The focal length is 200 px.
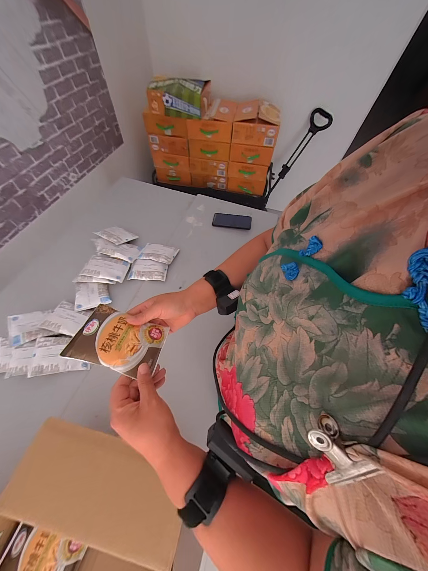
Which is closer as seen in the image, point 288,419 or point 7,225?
point 288,419

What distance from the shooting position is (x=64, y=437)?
36.7cm

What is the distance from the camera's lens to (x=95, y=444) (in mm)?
370

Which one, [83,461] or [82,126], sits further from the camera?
[82,126]

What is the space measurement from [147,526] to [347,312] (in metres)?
0.454

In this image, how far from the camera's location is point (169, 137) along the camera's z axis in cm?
127.7

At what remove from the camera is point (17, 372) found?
1.593 feet

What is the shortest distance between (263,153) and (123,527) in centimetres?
155.2

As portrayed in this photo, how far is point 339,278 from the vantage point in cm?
17.3

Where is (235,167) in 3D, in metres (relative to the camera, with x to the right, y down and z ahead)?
(0.146, -0.787, 1.321)

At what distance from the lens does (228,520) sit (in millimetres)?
214

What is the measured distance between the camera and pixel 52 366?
0.503 metres

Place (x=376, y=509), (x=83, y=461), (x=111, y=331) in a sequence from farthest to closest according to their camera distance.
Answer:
(x=83, y=461), (x=111, y=331), (x=376, y=509)

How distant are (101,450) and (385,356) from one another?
47.5cm

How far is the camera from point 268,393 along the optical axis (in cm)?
20.0

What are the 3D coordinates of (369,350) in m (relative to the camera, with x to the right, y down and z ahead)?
(0.116, 0.049, 0.148)

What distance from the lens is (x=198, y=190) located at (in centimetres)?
145.8

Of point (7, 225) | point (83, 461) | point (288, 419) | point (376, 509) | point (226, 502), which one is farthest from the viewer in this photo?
point (7, 225)

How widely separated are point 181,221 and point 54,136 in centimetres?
70.9

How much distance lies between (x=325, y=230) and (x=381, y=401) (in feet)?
0.507

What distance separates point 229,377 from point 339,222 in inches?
9.22

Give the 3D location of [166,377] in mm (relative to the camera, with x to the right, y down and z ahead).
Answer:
(-126, 246, 530)

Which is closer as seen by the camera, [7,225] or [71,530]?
[71,530]
